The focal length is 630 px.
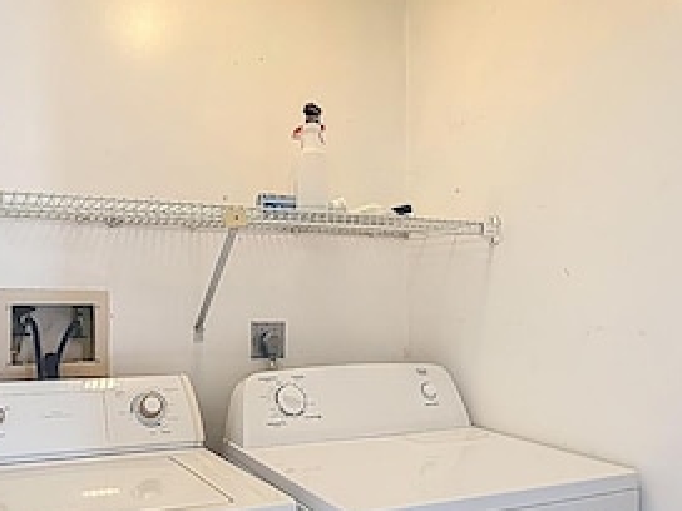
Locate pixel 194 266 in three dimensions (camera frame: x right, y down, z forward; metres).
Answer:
(-0.45, 0.04, 1.84)

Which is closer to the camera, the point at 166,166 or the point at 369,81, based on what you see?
the point at 166,166

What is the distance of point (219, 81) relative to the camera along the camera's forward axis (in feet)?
6.32

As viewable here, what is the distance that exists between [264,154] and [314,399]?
794mm

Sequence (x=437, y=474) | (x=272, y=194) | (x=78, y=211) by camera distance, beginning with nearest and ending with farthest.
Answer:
1. (x=437, y=474)
2. (x=78, y=211)
3. (x=272, y=194)

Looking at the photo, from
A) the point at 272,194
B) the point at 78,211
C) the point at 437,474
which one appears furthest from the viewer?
the point at 272,194

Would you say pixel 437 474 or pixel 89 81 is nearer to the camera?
pixel 437 474

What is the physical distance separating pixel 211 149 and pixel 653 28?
1.13 meters

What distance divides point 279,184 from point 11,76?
84 centimetres

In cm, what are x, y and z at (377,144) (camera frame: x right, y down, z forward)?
(10, -37, 222)

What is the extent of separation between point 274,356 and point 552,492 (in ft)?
2.94

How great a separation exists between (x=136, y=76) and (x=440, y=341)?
1237 millimetres

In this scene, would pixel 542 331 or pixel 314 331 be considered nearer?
pixel 542 331

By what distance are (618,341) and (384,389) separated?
23.8 inches

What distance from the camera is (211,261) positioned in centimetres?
187

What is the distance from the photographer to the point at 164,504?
1.06 m

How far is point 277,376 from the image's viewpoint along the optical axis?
1.66 metres

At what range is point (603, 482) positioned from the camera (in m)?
1.40

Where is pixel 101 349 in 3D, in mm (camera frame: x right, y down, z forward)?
(-677, 265, 1657)

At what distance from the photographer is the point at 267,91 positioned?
6.62 ft

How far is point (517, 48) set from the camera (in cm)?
187

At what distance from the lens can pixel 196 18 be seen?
1903 mm

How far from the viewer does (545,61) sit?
5.84 feet
